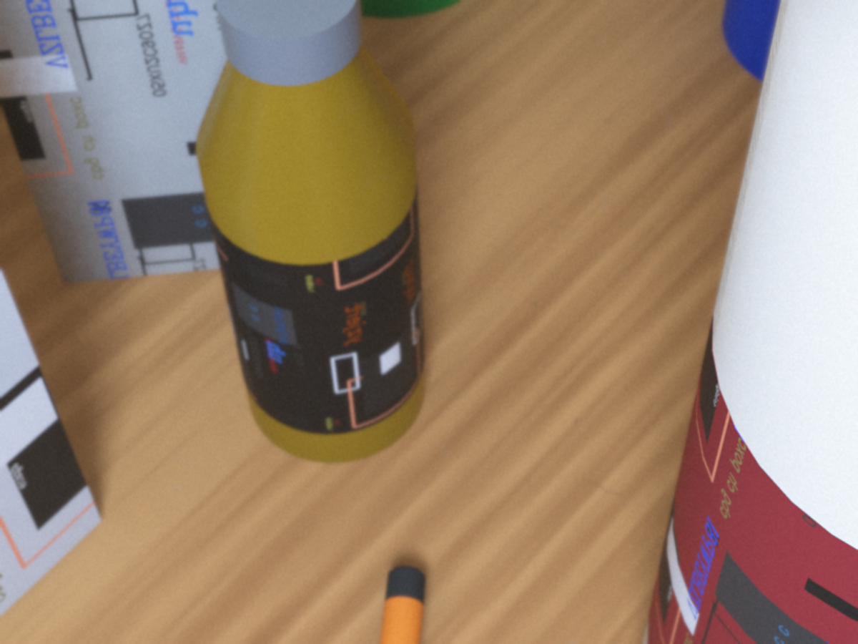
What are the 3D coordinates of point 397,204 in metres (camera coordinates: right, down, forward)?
(-0.007, -0.027, 0.351)

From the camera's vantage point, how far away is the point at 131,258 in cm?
45.4

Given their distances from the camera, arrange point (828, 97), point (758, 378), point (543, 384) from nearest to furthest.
point (828, 97)
point (758, 378)
point (543, 384)

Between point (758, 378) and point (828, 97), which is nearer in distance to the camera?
point (828, 97)

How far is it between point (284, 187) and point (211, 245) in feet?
0.404

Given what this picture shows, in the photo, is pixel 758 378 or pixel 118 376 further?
pixel 118 376

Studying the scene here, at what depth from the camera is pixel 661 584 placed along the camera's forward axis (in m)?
0.321

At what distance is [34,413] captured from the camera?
0.361 metres

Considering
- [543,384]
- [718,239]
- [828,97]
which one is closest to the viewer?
[828,97]

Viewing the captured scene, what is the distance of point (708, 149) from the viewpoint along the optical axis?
1.599 ft

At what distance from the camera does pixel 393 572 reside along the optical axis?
39.2cm

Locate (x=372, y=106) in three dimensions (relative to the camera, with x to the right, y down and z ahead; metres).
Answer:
(-0.012, -0.047, 0.335)

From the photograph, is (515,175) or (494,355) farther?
(515,175)

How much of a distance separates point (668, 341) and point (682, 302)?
0.050 ft

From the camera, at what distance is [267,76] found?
1.043ft

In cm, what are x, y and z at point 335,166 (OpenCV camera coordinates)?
(-2.0, -3.4, 33.3)

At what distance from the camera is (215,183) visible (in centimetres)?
34.3

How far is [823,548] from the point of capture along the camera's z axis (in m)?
0.236

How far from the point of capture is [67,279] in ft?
1.505

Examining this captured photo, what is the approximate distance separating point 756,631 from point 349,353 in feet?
0.469

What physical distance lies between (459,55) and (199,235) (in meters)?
0.120

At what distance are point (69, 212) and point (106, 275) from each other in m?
0.030

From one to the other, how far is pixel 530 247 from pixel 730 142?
7.8 cm
